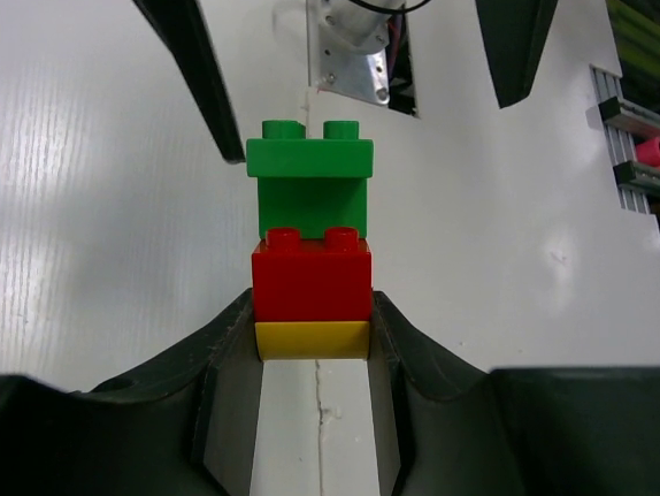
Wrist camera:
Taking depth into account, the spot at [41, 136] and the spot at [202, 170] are 10.6 centimeters apart.
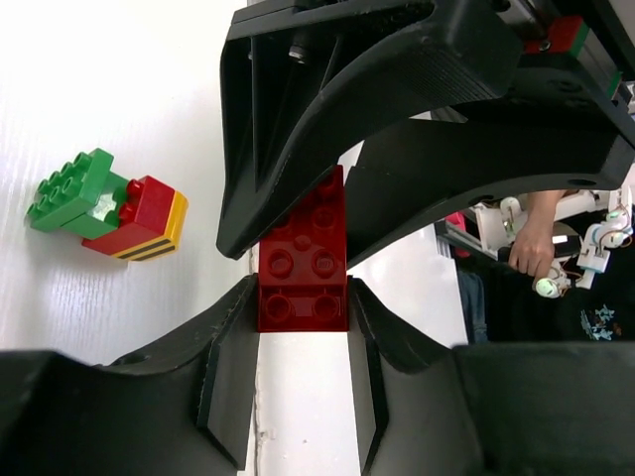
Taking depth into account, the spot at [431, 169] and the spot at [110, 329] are 22.0 centimeters apart.
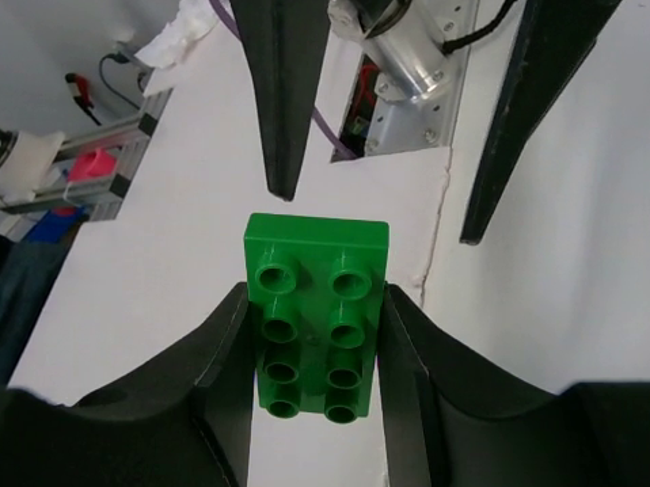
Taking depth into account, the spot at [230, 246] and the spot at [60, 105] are 129.6 centimeters apart.
